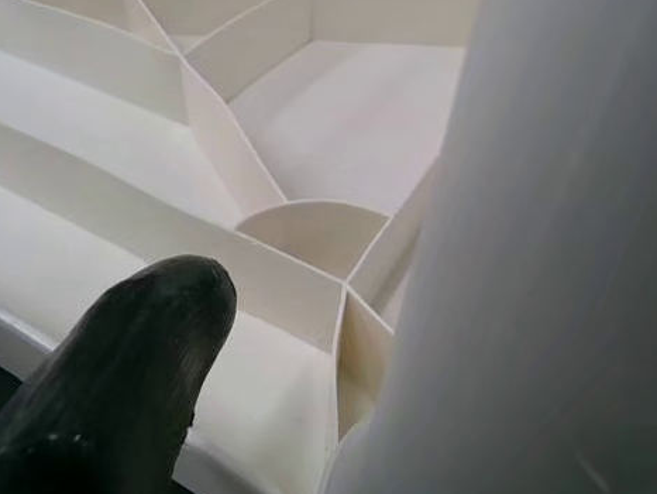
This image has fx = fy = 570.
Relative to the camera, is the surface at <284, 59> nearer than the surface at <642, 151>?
No.
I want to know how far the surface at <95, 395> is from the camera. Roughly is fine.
Approximately 6 centimeters.
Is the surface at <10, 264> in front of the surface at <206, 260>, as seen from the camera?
No.
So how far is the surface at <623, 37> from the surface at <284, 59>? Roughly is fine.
Approximately 20 centimeters.
